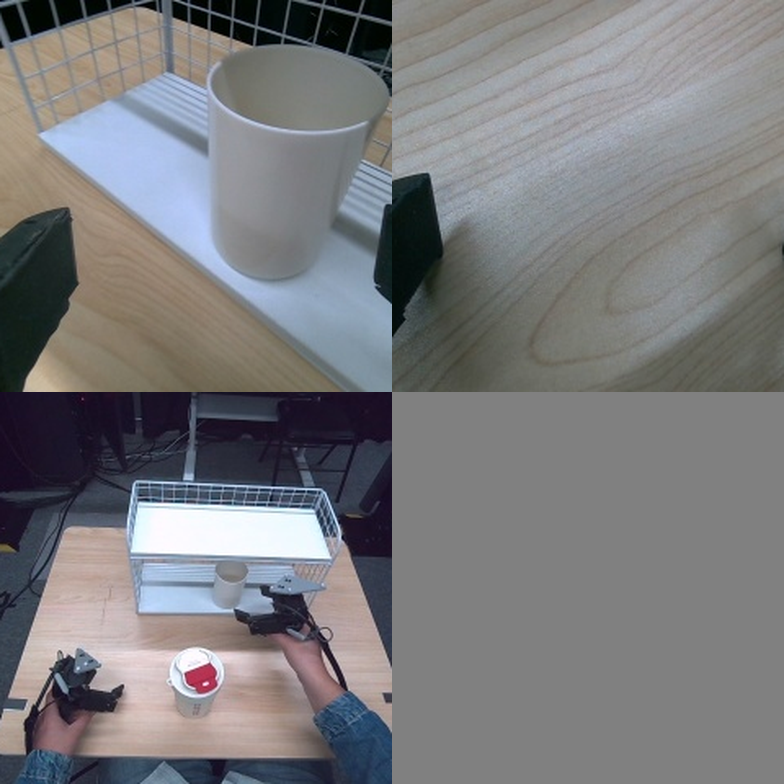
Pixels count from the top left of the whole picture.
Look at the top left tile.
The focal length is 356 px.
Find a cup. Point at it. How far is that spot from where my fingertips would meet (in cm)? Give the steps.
Where the fingertips would meet: at (223, 216), depth: about 11.2 cm
Cup: at (288, 154), depth: about 12.9 cm
Forward = object depth - fingertip depth = 12.9 - 11.2 = 1.7 cm
Right of the fingertips: about 2.5 cm
Down from the fingertips: about -2.1 cm
Straight-line distance = sqrt(forward^2 + right^2 + down^2) = sqrt(1.7^2 + 2.5^2 + (-2.1)^2) = 3.7 cm
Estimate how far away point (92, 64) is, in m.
0.423
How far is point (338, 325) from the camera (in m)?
0.180
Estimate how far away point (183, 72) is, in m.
0.405
